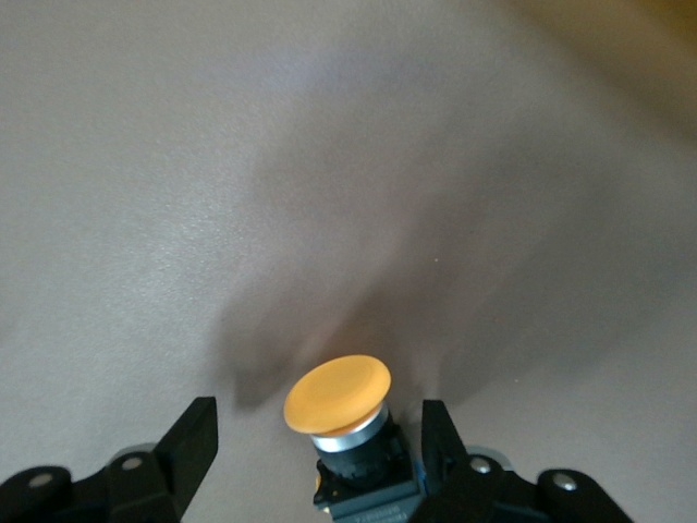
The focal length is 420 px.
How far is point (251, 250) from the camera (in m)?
0.16
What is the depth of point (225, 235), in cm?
15.5
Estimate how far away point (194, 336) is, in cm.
16.1
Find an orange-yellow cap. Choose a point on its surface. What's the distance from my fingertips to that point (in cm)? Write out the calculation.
Where the fingertips would meet: pixel (323, 416), depth ≈ 16.4 cm
Orange-yellow cap: pixel (342, 391), depth ≈ 14.1 cm
Forward = object depth − fingertip depth = 14.1 − 16.4 = -2.3 cm
Right of the fingertips ≈ 0.8 cm
Down from the fingertips ≈ -1.7 cm
Distance = √(forward² + right² + down²) = √((-2.3)² + 0.8² + (-1.7)²) = 3.0 cm
